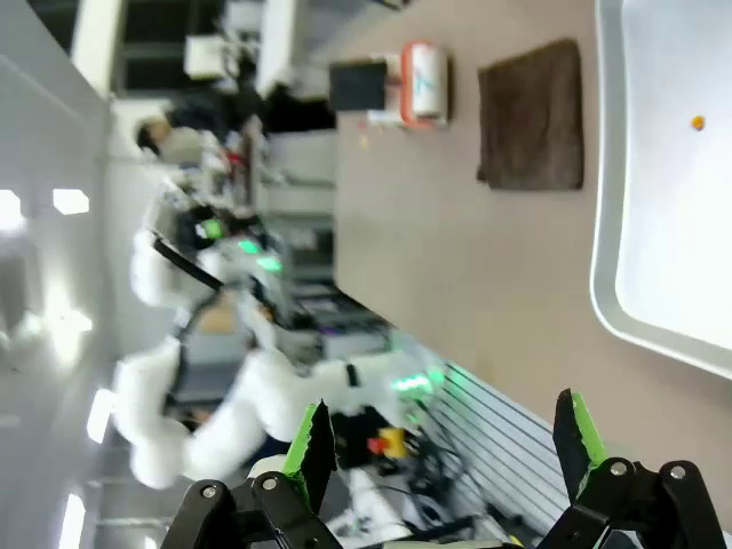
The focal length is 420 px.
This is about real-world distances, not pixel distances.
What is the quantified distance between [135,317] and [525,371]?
5910 mm

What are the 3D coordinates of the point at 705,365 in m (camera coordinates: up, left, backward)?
(-0.060, -0.265, -0.238)

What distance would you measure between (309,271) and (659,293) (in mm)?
2235

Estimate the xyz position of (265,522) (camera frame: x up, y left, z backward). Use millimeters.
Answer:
(-56, 22, -87)

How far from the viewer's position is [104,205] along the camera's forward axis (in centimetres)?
496.4

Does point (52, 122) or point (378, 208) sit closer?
point (378, 208)

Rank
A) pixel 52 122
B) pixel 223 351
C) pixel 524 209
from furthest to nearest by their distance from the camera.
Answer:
pixel 223 351, pixel 52 122, pixel 524 209

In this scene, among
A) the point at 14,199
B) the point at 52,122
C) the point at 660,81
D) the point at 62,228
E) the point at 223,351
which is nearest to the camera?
the point at 660,81

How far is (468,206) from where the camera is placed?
554 mm

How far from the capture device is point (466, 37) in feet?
1.673

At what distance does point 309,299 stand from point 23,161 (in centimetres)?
255.5

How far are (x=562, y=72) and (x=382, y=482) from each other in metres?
1.041

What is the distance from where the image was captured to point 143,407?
0.743 meters

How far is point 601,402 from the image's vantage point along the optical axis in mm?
365

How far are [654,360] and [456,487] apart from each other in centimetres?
64.8

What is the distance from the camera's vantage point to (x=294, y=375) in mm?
835

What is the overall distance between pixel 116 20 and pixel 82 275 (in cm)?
373.4

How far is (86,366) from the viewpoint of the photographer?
12.412 ft

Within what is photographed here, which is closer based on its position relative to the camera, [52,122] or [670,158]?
[670,158]

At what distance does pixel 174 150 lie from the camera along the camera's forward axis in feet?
17.303

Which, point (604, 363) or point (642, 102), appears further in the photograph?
point (604, 363)

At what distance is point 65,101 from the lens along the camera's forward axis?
10.494 feet

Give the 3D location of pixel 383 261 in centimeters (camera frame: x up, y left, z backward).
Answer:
(5.0, -4.6, -80.9)
